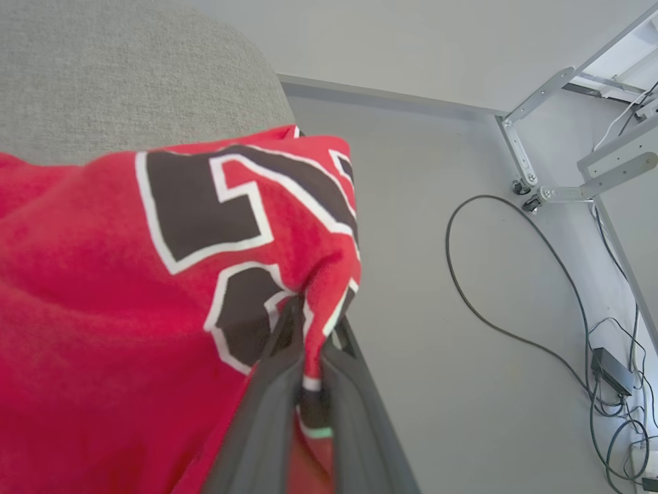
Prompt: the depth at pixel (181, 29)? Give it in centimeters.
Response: 28.8 centimeters

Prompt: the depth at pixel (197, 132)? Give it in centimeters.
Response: 23.7 centimeters

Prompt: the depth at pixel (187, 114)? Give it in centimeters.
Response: 24.2 centimeters

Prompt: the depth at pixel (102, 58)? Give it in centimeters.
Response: 23.1 centimeters

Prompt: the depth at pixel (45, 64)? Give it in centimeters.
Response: 20.8 centimeters

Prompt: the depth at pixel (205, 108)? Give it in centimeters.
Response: 25.4 centimeters

